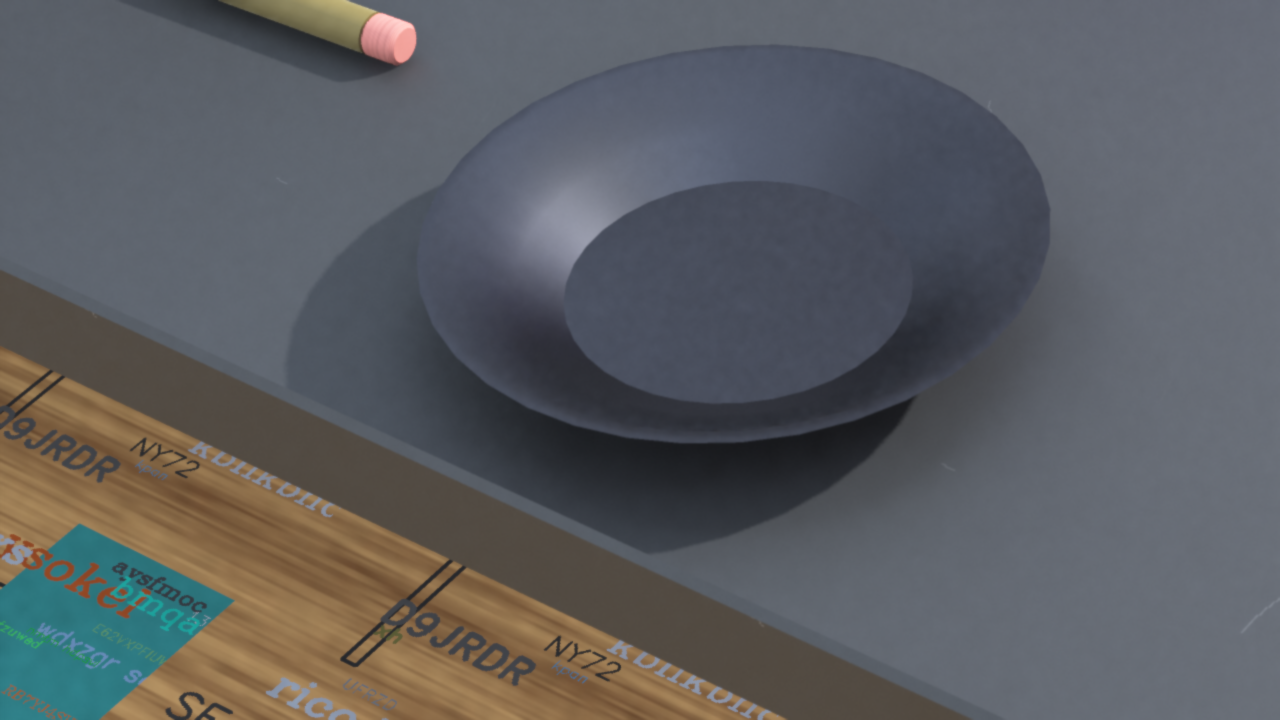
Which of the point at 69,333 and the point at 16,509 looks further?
the point at 16,509

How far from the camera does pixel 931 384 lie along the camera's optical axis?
0.968 m

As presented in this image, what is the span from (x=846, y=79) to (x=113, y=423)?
1025mm

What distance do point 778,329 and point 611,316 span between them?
0.124 feet

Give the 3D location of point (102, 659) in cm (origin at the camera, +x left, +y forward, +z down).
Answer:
(22.5, 192.1, 12.5)

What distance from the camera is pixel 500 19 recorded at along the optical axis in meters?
1.117

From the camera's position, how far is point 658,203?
1.049 metres

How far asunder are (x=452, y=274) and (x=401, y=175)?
6.4 centimetres

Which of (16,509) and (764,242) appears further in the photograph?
(16,509)

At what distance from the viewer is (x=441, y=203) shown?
1031 millimetres

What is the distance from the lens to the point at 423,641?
1912mm

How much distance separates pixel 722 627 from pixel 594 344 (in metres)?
0.084

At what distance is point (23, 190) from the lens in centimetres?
108.2

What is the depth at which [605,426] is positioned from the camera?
96.7 cm

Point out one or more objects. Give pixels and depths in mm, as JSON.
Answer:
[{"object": "plate", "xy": [733, 243], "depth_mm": 1036}]

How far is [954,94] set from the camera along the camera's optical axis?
1045mm

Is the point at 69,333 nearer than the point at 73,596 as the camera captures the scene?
Yes

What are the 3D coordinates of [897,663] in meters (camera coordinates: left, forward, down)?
(-0.052, 0.933, 0.062)
